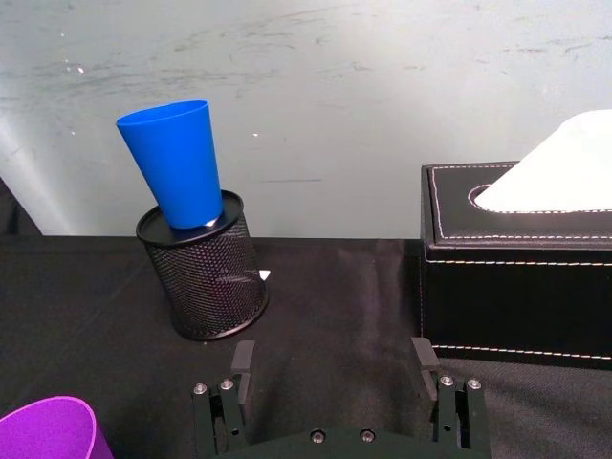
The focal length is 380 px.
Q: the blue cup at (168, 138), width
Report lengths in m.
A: 0.050m
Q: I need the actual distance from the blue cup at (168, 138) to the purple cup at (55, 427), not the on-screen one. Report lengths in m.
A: 0.168m
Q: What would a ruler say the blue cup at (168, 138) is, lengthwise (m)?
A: 0.092m
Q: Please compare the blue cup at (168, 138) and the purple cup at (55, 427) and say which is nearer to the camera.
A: the purple cup
